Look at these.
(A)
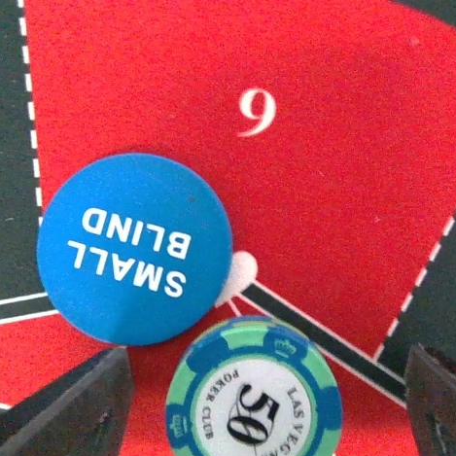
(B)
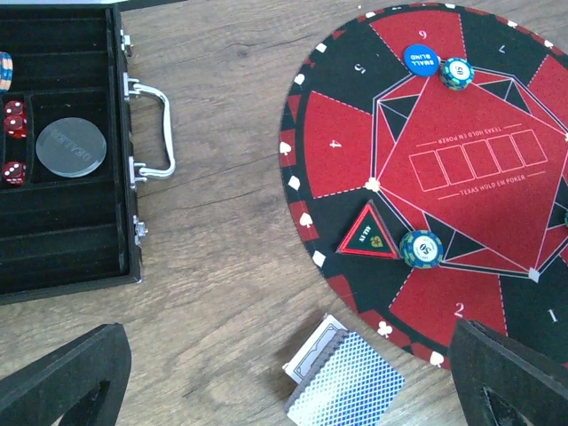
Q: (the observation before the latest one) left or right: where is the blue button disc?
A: Left
